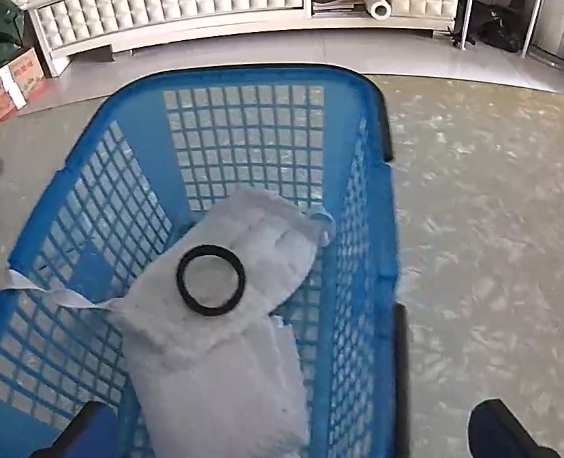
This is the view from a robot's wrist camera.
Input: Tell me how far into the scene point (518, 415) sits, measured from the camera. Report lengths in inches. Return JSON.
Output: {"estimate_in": 8.8}
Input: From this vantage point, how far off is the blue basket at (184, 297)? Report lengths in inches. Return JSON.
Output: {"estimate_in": 9.3}
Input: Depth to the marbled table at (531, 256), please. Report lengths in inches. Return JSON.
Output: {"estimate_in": 12.0}
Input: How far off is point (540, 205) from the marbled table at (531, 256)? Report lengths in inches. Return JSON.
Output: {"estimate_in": 2.7}
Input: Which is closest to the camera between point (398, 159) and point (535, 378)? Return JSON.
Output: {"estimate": "point (535, 378)"}
